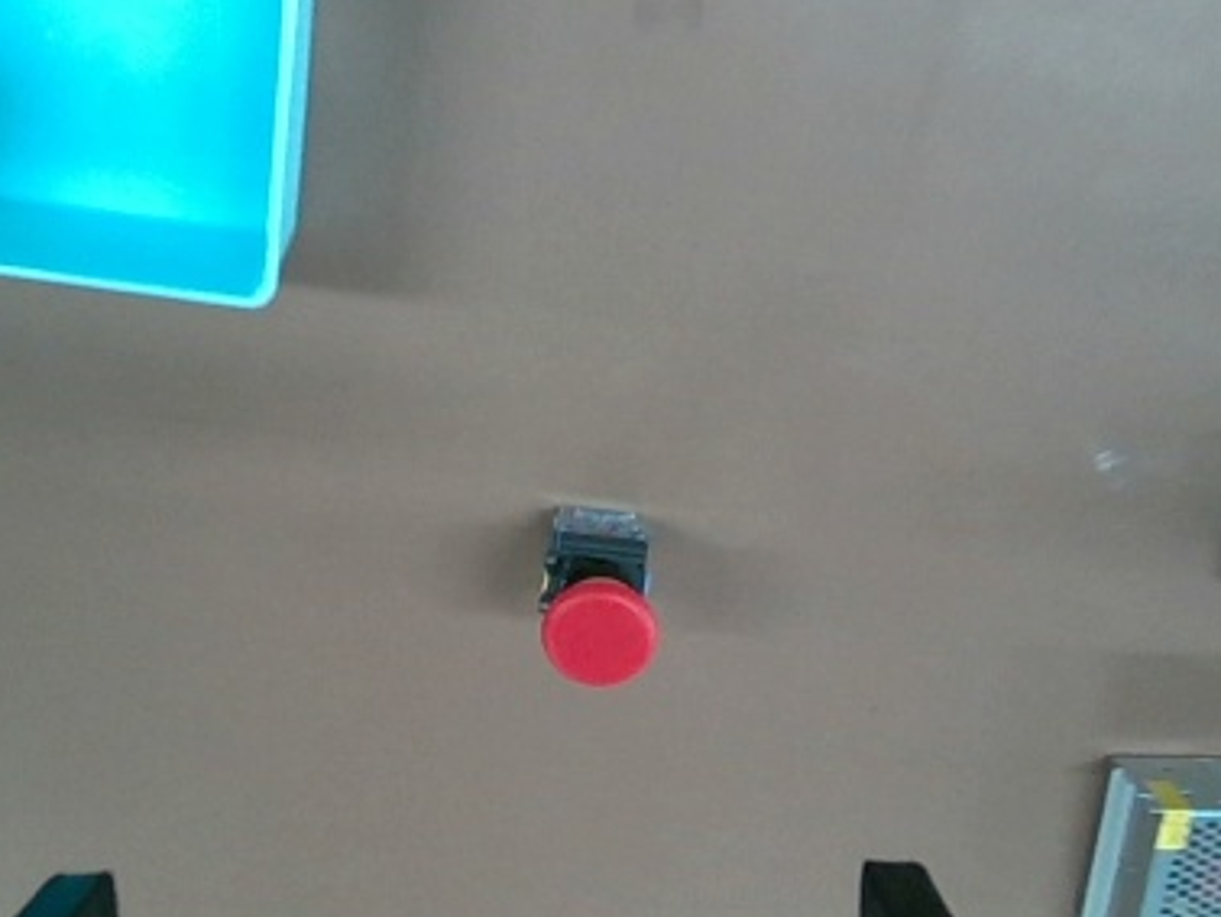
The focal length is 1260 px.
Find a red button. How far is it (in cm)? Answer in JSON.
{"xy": [600, 633], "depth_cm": 41.8}
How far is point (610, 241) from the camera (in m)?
0.452
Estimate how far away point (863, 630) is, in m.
0.506
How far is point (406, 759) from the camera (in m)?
0.516
